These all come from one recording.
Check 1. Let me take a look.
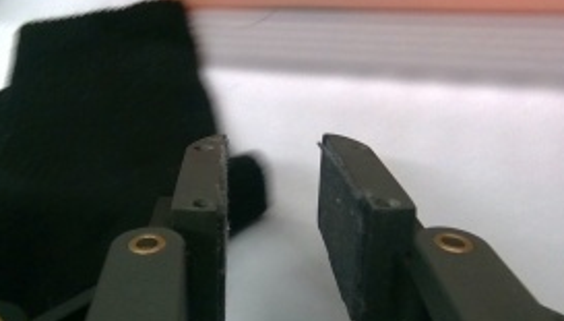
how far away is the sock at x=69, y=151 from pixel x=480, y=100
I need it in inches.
4.9
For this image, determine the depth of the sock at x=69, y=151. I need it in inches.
5.2
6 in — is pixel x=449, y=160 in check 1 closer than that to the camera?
Yes
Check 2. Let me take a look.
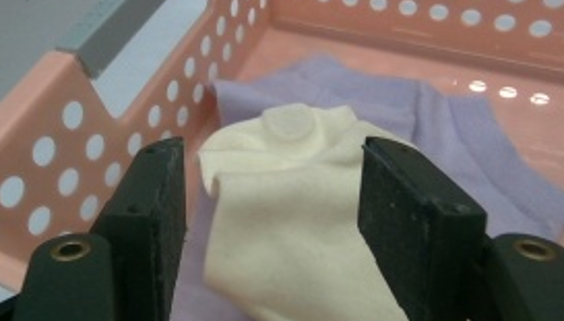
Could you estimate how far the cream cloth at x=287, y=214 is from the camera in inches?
5.5
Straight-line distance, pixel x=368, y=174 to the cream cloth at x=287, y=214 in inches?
1.8
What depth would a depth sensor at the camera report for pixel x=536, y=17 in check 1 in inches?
6.0
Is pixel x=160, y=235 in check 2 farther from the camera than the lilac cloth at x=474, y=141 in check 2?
No
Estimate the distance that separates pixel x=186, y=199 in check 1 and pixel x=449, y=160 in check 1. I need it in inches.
3.3
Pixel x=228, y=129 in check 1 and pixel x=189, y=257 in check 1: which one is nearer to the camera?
pixel x=189, y=257 in check 1
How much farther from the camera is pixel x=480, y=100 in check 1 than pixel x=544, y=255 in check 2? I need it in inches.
2.7
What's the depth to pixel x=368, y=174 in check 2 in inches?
3.9
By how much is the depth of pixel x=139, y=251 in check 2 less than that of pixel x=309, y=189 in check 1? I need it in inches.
2.4
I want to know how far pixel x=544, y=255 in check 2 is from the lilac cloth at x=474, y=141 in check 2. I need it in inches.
5.5
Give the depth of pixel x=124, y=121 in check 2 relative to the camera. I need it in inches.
6.3
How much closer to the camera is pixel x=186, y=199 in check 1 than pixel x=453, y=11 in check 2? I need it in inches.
6.1
